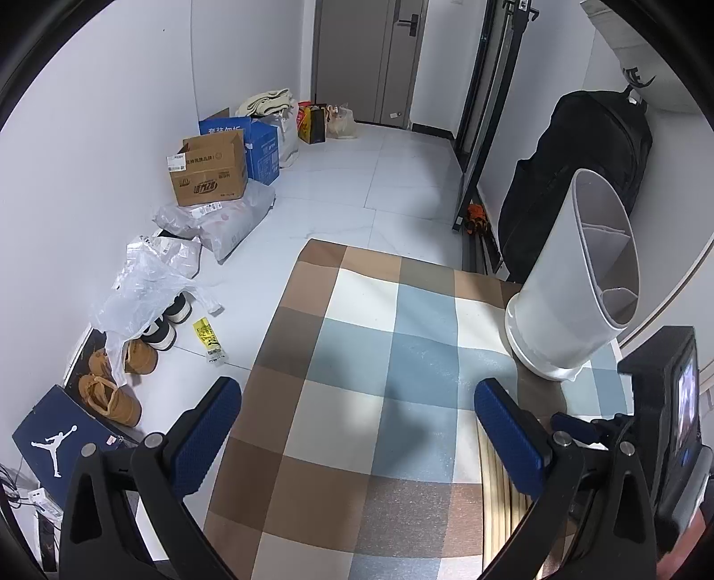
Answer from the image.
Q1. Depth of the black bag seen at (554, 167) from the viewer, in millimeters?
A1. Roughly 364 millimetres from the viewpoint.

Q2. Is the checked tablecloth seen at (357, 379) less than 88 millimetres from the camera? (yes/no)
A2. No.

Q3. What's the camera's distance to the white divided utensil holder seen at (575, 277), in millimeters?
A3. I'd estimate 153 millimetres.

